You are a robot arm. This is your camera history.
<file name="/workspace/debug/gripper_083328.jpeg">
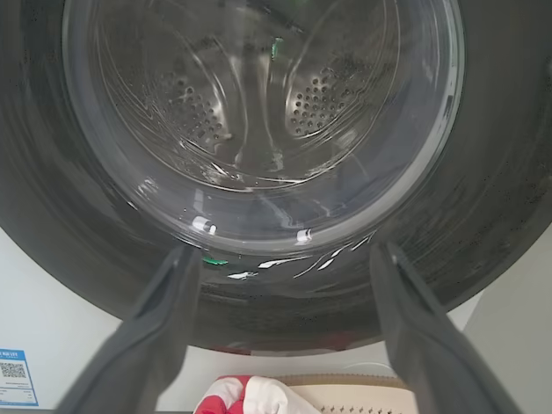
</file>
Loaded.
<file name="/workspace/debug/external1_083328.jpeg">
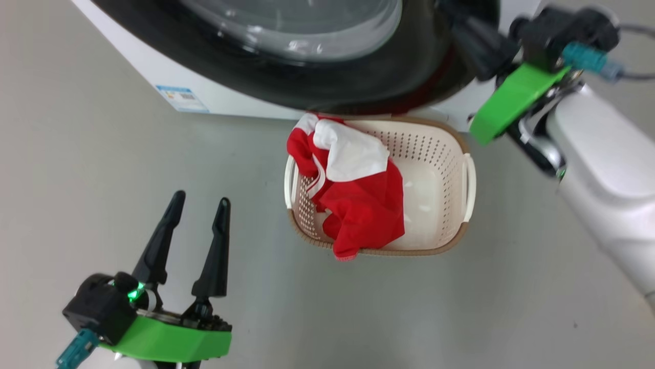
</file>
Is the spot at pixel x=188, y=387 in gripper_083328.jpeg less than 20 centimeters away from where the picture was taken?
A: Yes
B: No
B
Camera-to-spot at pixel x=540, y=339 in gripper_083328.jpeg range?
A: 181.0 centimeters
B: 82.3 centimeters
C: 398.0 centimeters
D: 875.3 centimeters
B
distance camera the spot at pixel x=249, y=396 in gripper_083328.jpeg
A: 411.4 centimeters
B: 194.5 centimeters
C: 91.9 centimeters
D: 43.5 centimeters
D
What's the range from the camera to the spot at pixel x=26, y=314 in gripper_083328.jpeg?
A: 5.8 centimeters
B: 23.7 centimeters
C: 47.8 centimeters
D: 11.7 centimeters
C
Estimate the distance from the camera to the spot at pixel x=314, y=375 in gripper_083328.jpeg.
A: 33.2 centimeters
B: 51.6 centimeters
B
